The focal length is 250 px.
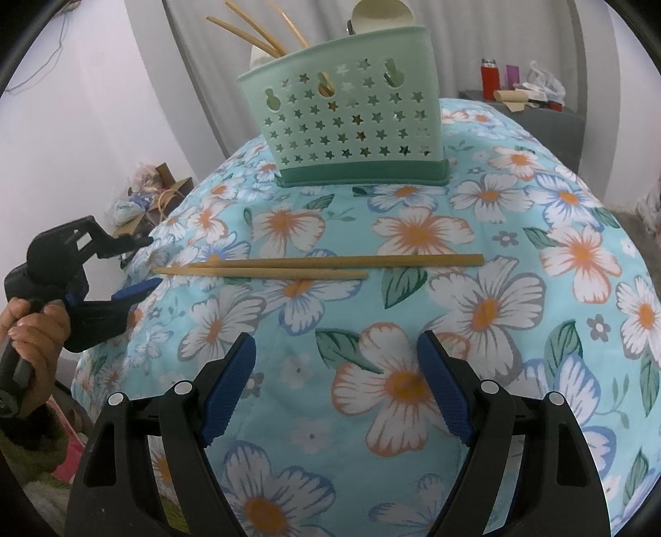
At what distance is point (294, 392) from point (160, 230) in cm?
28.9

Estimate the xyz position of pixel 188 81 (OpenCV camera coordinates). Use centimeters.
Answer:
(-83.3, -105.6, 92.0)

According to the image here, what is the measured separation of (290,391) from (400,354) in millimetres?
55

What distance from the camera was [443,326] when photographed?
0.114m

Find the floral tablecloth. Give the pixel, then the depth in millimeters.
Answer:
(516, 330), 99 millimeters

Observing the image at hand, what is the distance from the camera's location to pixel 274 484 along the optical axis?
77mm

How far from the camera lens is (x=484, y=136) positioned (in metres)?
0.227

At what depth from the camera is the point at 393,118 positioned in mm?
177

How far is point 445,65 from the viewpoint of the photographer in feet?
2.544

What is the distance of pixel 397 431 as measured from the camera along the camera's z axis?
86 millimetres

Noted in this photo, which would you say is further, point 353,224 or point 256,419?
point 353,224

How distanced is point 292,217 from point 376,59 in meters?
0.145

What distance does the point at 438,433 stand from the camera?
8.1 cm

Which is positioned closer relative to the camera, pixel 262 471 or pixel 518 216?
pixel 262 471

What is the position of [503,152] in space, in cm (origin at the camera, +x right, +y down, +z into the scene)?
(16.5, -11.9, 19.4)

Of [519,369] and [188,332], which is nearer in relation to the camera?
[519,369]

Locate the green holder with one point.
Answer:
[351, 120]

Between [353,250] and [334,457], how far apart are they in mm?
123

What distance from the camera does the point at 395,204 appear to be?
0.615 feet
